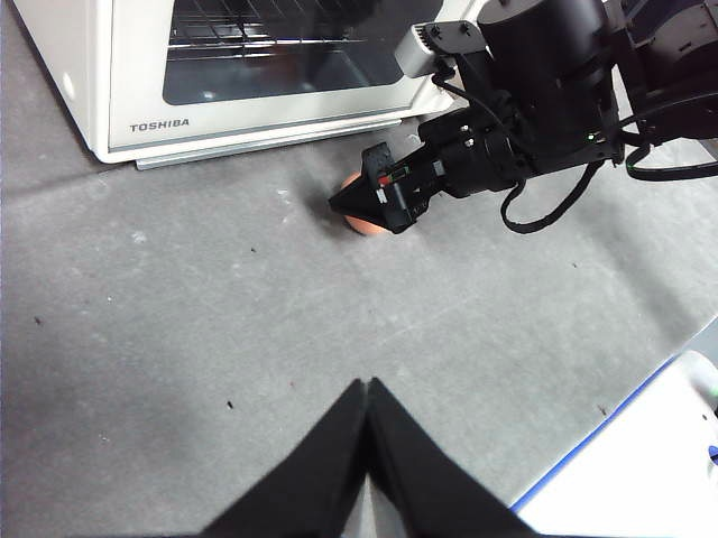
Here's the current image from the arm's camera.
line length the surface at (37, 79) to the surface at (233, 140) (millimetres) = 162
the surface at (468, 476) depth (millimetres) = 76
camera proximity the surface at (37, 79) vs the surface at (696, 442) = surface at (37, 79)
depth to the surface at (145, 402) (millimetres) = 307
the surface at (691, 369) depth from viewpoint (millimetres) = 530
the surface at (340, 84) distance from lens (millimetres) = 443
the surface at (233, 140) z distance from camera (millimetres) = 412
